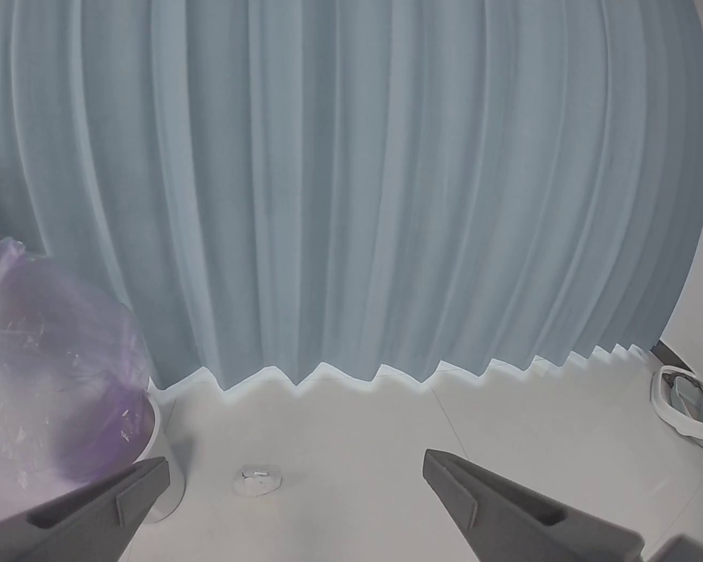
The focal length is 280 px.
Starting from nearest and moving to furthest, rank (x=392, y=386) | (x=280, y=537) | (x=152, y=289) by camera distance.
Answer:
(x=280, y=537), (x=152, y=289), (x=392, y=386)

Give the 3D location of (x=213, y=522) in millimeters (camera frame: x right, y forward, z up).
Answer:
(-259, 374, -481)

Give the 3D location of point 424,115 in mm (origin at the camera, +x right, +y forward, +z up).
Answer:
(154, 526, 333)

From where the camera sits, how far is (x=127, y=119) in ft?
1.338

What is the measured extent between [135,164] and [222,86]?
0.238 meters

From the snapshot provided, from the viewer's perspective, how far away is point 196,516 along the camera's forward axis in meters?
0.377

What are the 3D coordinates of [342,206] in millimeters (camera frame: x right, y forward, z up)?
(-17, 598, 161)

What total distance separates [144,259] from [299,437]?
0.571 metres

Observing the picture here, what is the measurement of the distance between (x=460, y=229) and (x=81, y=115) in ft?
2.703

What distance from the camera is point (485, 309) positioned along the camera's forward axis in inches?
29.16

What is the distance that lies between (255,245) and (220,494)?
0.568 m

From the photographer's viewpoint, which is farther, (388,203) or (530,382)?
(530,382)

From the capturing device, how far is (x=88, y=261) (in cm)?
49.2

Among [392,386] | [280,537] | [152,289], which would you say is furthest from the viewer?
[392,386]

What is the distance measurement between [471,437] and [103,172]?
1051 millimetres

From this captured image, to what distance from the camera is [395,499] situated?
47.9 centimetres

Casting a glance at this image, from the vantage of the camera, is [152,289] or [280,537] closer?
[280,537]

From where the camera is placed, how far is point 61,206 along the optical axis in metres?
0.411

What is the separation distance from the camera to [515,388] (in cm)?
79.5

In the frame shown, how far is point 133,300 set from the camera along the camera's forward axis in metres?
0.521

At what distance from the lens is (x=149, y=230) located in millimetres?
515

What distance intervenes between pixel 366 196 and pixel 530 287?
1.740 ft

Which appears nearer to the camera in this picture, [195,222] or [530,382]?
[195,222]
